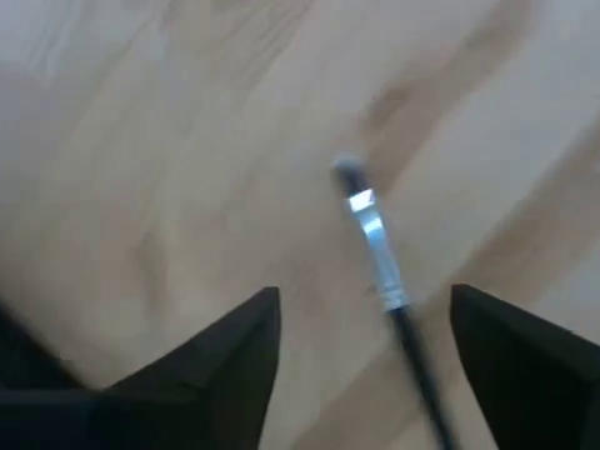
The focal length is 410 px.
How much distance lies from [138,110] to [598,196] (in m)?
0.162

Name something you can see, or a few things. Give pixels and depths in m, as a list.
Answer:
- thin dark makeup brush [376,244]: 0.138 m

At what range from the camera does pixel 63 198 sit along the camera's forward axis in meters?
0.168

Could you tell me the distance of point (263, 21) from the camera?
0.142 meters

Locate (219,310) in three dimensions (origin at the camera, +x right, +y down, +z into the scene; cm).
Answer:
(-3.0, 3.2, 15.5)

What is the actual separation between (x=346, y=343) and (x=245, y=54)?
0.356 feet

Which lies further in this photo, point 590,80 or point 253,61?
point 253,61

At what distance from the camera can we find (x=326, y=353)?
0.477ft

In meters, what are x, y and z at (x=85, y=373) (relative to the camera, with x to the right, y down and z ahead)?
(-0.089, 0.062, 0.171)

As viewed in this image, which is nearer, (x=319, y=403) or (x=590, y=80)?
(x=590, y=80)

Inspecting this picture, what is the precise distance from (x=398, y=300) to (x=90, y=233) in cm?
12.3

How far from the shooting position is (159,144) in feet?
0.510

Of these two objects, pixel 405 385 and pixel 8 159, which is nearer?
pixel 405 385

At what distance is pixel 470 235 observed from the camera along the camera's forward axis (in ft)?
0.427

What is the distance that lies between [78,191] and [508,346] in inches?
6.35

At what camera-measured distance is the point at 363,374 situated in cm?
14.3

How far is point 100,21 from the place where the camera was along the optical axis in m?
0.157

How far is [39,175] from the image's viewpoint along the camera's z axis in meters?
0.170
